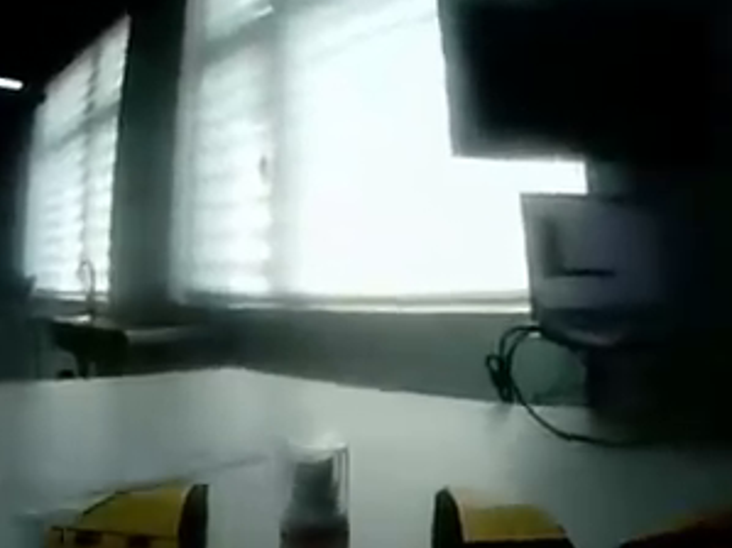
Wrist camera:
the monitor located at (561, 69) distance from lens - 92.6 centimetres
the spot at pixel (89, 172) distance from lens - 284.1 centimetres
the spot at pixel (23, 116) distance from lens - 381.1 centimetres
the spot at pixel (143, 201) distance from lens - 241.8 centimetres
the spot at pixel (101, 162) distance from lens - 274.0 centimetres
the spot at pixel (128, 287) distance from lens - 244.3 centimetres
